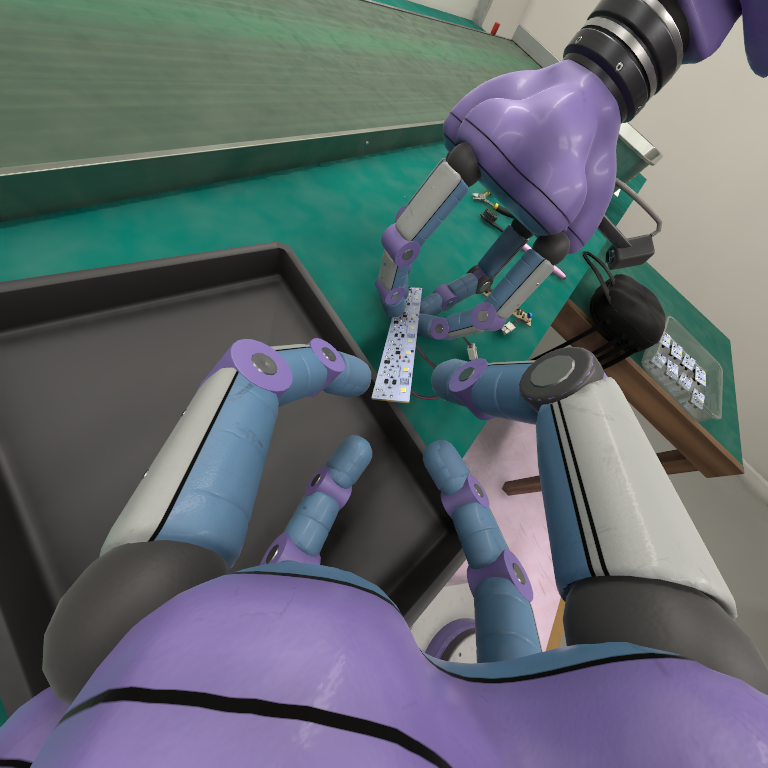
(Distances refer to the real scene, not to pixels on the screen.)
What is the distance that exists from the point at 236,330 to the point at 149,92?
26.2 cm

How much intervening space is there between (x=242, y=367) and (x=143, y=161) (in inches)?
11.35

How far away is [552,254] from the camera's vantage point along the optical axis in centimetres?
19.5

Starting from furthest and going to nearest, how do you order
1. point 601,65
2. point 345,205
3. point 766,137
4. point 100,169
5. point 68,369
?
1. point 766,137
2. point 345,205
3. point 100,169
4. point 68,369
5. point 601,65

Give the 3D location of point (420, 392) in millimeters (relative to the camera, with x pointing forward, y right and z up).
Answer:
(284, 36, -8)

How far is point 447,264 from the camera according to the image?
39.1 cm

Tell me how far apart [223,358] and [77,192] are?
27.6cm

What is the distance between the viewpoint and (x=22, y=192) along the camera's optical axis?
0.205m

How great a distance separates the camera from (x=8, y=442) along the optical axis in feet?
0.523

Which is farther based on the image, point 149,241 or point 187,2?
point 187,2

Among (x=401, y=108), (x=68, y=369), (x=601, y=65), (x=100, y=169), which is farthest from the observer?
(x=401, y=108)

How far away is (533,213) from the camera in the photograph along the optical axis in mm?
173

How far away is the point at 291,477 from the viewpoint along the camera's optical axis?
0.674 ft

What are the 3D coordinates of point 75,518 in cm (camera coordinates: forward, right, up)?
(15.7, -16.7, -7.3)

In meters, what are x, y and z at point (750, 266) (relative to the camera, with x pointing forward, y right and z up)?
(1.382, 1.750, 0.561)

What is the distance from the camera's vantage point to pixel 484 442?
1237 mm

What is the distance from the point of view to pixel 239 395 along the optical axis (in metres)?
0.077

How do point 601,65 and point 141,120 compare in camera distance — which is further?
point 141,120

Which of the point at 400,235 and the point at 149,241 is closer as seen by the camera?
the point at 400,235

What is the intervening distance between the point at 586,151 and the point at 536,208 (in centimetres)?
3.8

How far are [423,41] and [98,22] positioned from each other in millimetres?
711

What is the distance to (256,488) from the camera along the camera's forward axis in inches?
2.69

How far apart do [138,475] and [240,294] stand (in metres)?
0.155
